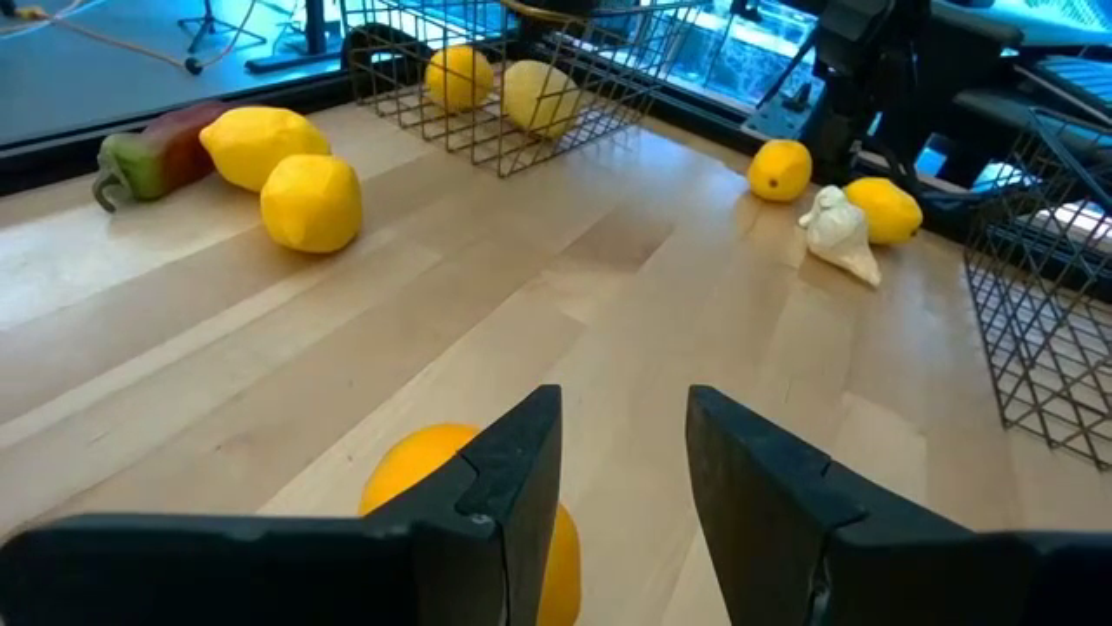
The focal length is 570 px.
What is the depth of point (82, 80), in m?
2.147
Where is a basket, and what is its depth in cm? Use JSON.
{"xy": [1039, 244], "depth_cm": 49.2}
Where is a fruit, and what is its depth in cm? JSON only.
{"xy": [777, 174], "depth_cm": 46.9}
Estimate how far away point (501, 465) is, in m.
0.072
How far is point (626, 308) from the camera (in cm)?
33.4
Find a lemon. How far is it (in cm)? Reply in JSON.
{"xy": [457, 72], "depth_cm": 46.9}
